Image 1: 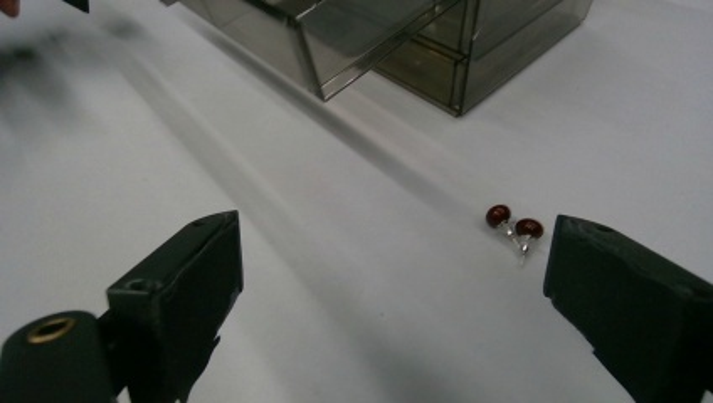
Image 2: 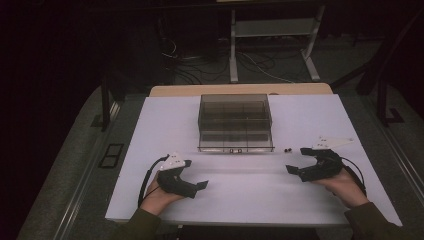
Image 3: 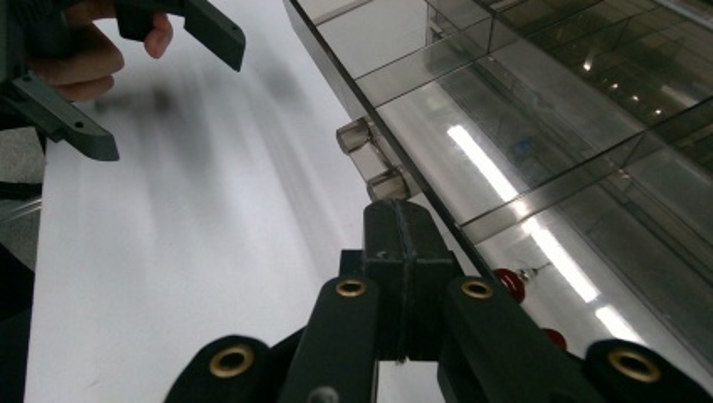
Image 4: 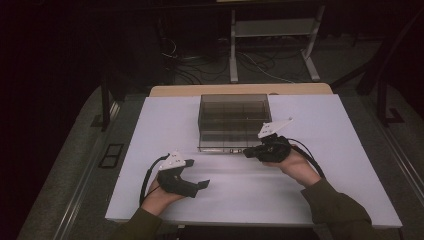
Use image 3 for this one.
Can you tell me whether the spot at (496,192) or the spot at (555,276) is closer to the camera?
the spot at (555,276)
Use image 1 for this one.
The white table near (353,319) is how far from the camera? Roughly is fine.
15 cm
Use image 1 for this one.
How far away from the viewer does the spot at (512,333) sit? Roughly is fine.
14 cm
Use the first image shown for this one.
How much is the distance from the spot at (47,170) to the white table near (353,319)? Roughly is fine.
21 cm
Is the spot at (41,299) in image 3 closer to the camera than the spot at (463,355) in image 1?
no
